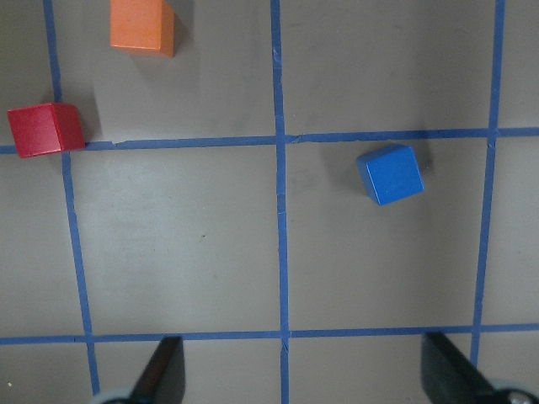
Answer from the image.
| closer object to fingertips the blue block seen at (390, 172) vs the red block seen at (45, 128) | the blue block |
